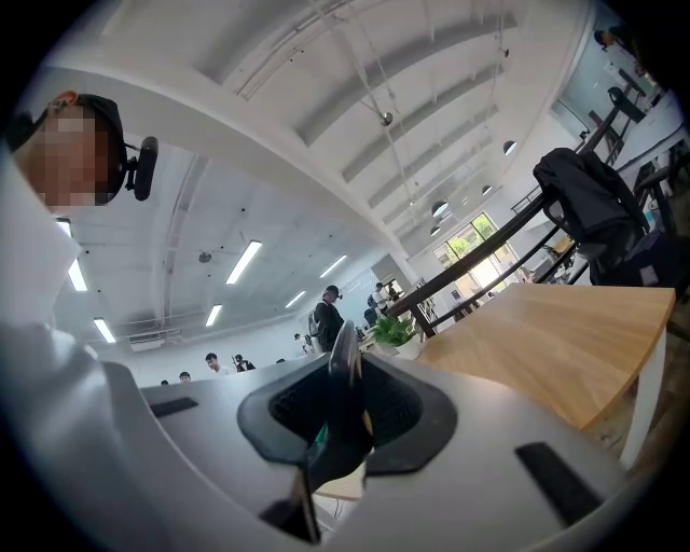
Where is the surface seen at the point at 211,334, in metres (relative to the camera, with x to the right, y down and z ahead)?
(-4.193, 1.904, 4.017)

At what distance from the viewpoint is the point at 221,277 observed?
3662mm

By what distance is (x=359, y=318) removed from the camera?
626.9 centimetres

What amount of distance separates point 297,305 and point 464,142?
8.981 m

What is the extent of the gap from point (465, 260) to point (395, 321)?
0.580 metres

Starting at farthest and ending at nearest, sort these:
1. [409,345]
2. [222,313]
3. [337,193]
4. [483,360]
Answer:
[222,313] > [337,193] > [409,345] > [483,360]

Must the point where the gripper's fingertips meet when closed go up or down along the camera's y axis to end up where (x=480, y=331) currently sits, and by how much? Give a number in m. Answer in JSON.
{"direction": "down", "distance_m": 0.190}

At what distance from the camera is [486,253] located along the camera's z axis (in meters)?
0.819

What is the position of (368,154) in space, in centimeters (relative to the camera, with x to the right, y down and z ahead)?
(45.0, -258.3, 308.2)

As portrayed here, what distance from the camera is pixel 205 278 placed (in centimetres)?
328.0

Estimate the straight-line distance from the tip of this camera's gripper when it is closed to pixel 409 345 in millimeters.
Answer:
729

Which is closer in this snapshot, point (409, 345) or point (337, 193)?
point (409, 345)

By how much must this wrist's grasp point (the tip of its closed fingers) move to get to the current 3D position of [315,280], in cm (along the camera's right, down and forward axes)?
(-136.2, 26.9, 675.6)

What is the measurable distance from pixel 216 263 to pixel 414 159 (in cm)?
575.7

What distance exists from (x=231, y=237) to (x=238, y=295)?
2698 mm

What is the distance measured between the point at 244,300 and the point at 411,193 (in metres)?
6.890

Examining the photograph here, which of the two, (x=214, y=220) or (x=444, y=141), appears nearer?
(x=214, y=220)

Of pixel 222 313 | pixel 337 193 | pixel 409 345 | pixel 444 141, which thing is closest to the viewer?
pixel 409 345

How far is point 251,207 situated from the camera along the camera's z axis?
8.744 feet

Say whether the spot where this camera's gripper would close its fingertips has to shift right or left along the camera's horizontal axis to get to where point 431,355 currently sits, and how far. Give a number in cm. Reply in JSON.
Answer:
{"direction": "right", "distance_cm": 38.4}

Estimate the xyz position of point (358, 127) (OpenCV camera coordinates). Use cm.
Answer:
(20.1, -266.2, 239.5)

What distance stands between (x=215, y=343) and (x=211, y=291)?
1710 mm

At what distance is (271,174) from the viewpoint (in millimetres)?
940

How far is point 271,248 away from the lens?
13.108ft

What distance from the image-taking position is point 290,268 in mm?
5480

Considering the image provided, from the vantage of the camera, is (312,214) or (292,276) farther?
(292,276)

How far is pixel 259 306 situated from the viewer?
5.862 metres
